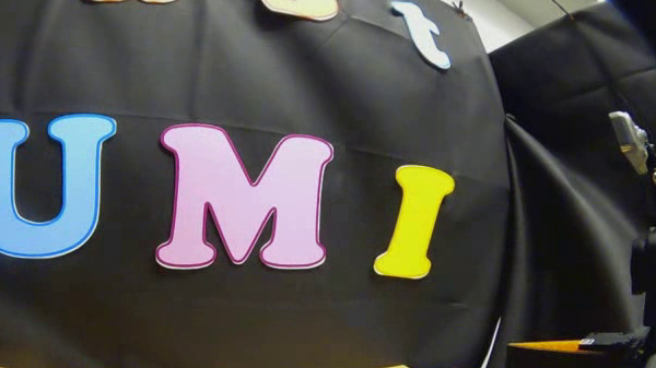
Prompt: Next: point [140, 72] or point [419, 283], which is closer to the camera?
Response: point [140, 72]

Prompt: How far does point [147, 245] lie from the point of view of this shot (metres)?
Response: 0.573

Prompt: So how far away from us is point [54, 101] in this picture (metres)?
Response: 0.522

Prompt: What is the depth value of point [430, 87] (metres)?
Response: 0.927

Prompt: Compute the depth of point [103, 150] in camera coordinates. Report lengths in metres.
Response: 0.554

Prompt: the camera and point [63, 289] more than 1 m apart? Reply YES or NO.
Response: NO

